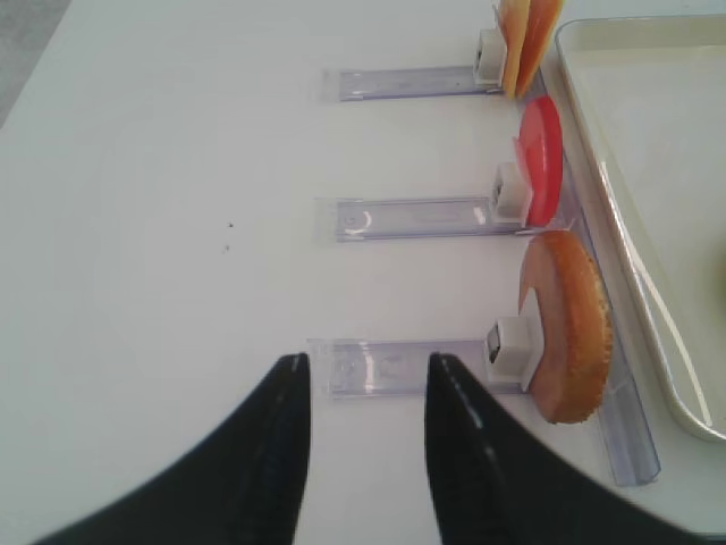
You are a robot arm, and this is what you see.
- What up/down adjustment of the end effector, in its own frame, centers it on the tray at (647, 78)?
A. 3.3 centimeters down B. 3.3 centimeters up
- B. 3.3 centimeters up
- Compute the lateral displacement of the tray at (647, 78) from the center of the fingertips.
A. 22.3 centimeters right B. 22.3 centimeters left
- A. 22.3 centimeters right
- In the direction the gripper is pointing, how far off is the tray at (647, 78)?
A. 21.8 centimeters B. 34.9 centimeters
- B. 34.9 centimeters
